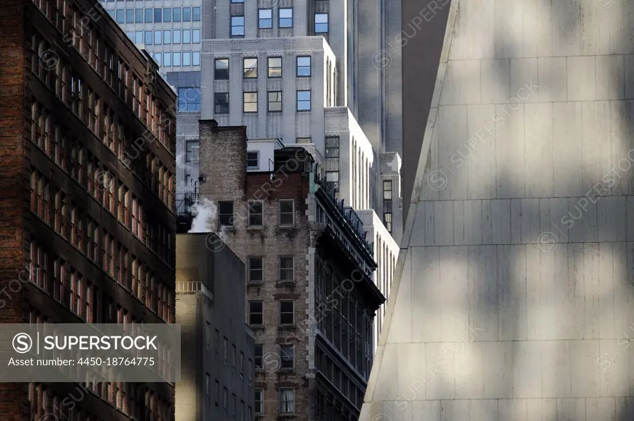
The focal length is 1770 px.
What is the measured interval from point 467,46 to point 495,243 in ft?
24.8

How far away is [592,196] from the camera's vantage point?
216 ft

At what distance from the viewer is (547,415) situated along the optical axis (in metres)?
64.1

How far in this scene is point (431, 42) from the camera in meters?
69.5

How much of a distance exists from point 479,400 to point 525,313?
12.0 feet

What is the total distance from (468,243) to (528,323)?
3725mm

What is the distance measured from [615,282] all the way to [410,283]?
7512 mm

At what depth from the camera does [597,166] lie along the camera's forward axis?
2596 inches

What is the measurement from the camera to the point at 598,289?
65.0 meters

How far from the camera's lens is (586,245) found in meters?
65.3

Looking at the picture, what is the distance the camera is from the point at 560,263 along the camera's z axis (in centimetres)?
6525

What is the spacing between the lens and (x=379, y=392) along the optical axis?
64.6 m

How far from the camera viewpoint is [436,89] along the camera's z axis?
2633 inches

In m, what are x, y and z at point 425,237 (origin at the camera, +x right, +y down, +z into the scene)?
(4.03, 1.02, 66.06)

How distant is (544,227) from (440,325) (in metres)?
5.35

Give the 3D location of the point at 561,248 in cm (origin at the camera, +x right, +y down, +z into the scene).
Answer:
(903, 140, 6544)

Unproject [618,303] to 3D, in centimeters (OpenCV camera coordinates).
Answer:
(1104, 340, 6475)

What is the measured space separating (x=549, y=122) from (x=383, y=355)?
1075 centimetres
